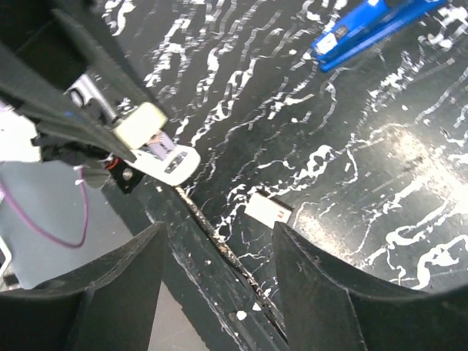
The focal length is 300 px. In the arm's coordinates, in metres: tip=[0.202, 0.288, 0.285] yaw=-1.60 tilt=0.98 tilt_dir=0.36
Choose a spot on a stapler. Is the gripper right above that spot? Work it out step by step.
Stapler: at (374, 19)
Where the gripper would land: (323, 205)
Error right in the picture ≈ 0.061 m
Error up in the picture ≈ 0.199 m
Picture right, in the arm's axes = (cos(yaw), sin(yaw)) = (cos(-1.60), sin(-1.60)) = (-0.029, -1.000)
Picture up, in the arm's axes = (-sin(yaw), cos(yaw)) = (1.000, -0.029)
Move = error right × picture right + error up × picture up = 0.061 × (-0.029, -1.000) + 0.199 × (1.000, -0.029) = (0.197, -0.067) m
New position = tip + move = (0.202, 0.288) + (0.197, -0.067) = (0.399, 0.221) m
Distance to move = √(0.197² + (-0.067)²) = 0.208 m
Lined up (within 0.02 m)? 0.208 ≥ 0.02, so no
